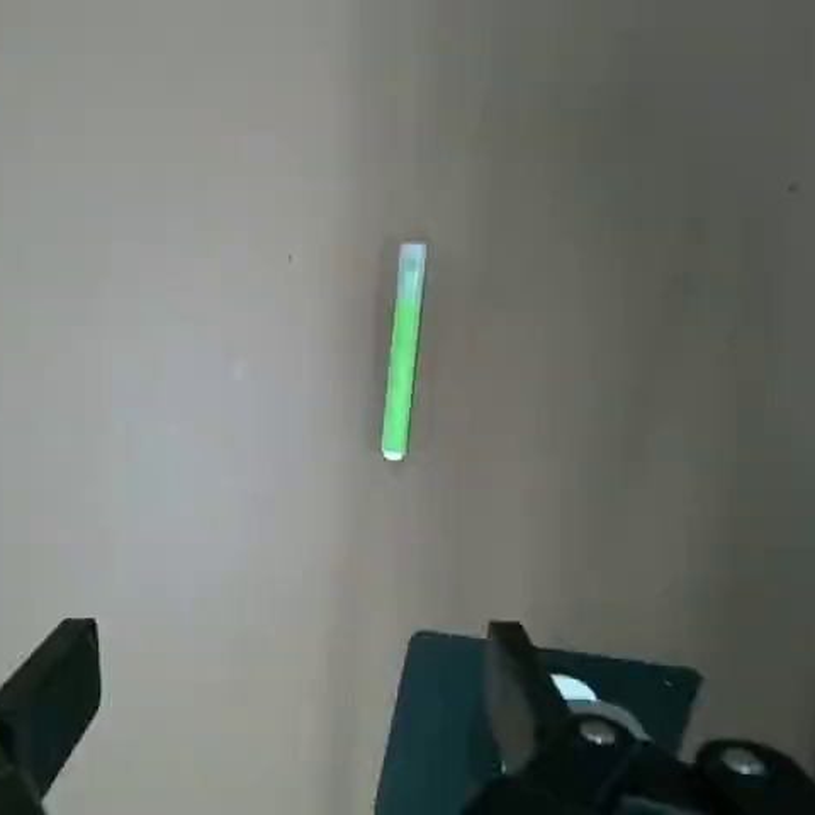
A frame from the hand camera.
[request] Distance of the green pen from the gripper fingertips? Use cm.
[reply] around 26.7 centimeters
